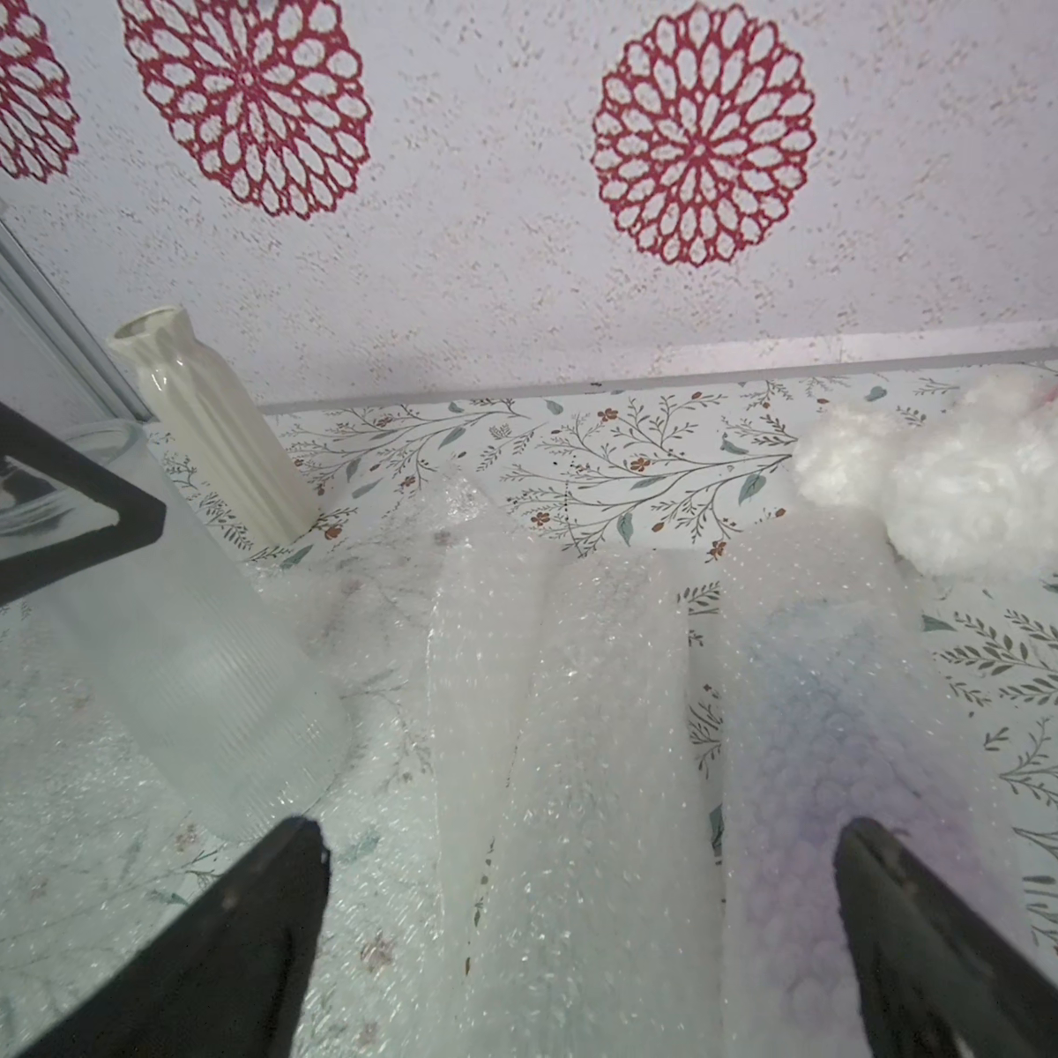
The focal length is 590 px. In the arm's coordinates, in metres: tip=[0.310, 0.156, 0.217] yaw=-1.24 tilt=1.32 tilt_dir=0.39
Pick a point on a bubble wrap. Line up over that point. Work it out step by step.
Bubble wrap: at (848, 743)
Spot straight below the gripper: (689, 1041)
Gap right in the image ≈ 0.070 m
Gap up in the image ≈ 0.070 m
Image right, in the arm's axes = (cos(yaw), sin(yaw)) = (cos(-1.24), sin(-1.24)) = (0.325, -0.946)
Image up, in the arm's axes = (-sin(yaw), cos(yaw)) = (0.946, 0.325)
Move = gap right × image right + gap up × image up = 0.070 × (0.325, -0.946) + 0.070 × (0.946, 0.325) = (0.089, -0.043) m
Target = tip + move = (0.310, 0.156) + (0.089, -0.043) = (0.399, 0.113) m
Distance to move = √(0.089² + (-0.043)²) = 0.099 m
Lined up to begin with (within 0.02 m)? 0.099 ≥ 0.02, so no
